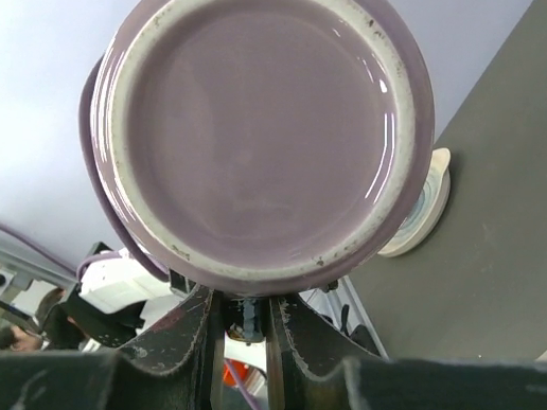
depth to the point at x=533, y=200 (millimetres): 483
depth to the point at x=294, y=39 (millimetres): 97
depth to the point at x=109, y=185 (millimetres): 99
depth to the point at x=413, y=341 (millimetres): 553
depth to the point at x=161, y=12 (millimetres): 91
